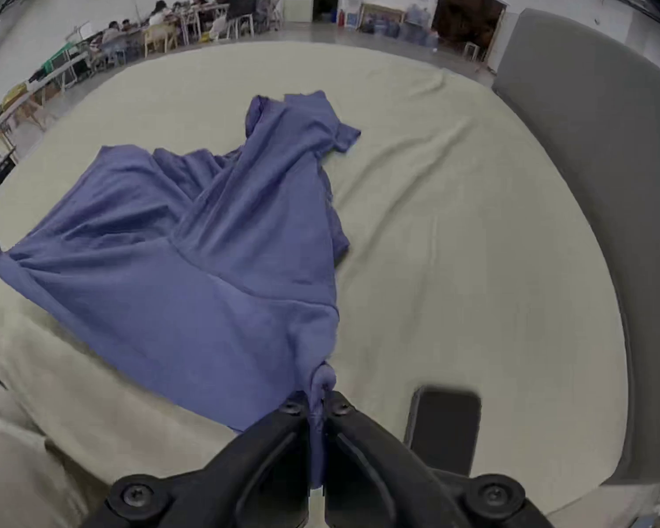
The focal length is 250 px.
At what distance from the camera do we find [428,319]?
0.776ft

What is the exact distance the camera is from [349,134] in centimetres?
37.4

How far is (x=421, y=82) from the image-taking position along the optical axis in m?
0.626

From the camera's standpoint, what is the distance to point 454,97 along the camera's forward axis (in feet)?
1.963

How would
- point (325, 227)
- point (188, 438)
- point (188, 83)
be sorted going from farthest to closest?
point (188, 83)
point (325, 227)
point (188, 438)

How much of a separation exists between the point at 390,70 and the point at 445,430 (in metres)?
0.926

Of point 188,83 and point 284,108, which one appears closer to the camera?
point 284,108

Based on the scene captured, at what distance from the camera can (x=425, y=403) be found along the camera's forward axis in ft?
0.619

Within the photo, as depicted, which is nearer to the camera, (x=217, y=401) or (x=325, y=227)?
(x=217, y=401)

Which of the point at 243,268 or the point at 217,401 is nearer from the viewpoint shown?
the point at 217,401

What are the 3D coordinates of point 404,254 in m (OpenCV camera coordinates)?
(0.083, -0.011, 0.272)

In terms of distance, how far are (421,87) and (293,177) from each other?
0.606 m

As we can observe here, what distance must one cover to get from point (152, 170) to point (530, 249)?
0.566 meters

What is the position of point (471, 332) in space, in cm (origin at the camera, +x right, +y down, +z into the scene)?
(15.2, 6.9, 23.3)

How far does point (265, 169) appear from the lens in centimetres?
28.6

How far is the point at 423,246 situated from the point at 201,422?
11.59 inches

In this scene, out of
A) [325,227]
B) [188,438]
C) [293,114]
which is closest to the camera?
[188,438]

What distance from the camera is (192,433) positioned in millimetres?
162

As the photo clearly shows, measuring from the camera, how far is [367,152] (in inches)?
14.26

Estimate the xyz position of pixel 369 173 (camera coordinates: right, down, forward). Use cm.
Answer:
(5.6, -12.8, 33.6)

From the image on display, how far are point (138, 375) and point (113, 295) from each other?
0.286 ft

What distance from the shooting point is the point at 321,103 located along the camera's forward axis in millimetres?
426

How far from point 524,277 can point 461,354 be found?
16.3 centimetres
